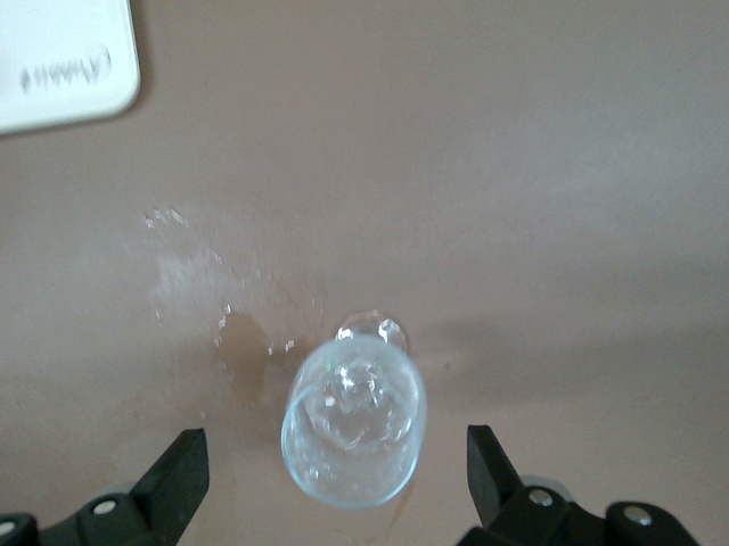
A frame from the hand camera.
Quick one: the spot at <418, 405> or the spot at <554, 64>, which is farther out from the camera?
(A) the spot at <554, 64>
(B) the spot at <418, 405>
(A) the spot at <554, 64>
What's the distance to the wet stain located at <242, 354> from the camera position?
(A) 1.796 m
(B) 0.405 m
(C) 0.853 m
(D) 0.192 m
(B) 0.405 m
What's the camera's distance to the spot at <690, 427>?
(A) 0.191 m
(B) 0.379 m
(B) 0.379 m
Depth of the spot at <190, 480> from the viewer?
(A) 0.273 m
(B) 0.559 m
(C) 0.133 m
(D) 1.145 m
(C) 0.133 m
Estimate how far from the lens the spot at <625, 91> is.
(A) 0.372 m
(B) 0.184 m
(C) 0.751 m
(A) 0.372 m
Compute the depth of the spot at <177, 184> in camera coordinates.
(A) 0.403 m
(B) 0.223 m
(A) 0.403 m
